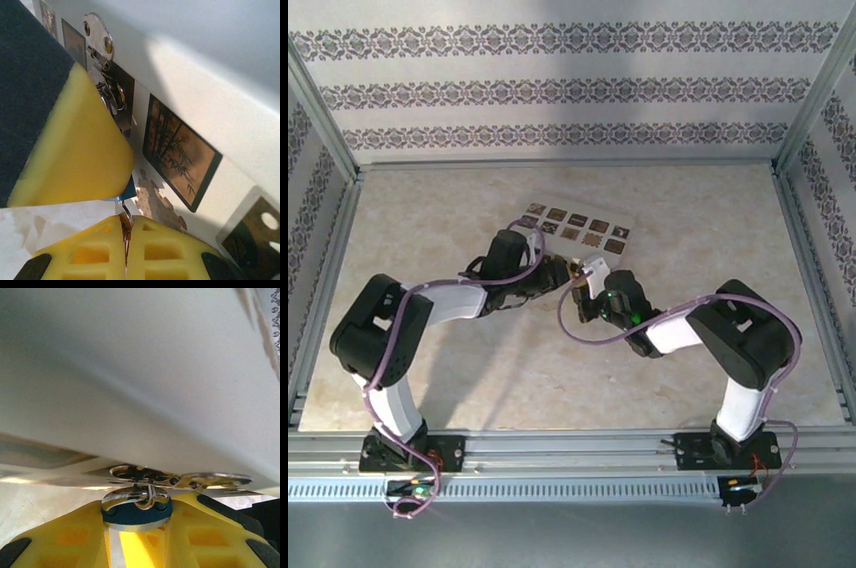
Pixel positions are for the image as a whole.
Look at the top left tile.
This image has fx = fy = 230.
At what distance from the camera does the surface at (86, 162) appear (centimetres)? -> Approximately 5.4 centimetres.
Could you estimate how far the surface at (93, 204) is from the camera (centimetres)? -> Approximately 15.4 centimetres.
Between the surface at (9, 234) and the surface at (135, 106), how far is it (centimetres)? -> Approximately 13.1 centimetres.
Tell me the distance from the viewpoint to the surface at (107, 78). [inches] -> Approximately 3.2 inches.
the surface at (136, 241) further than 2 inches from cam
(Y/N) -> Y.
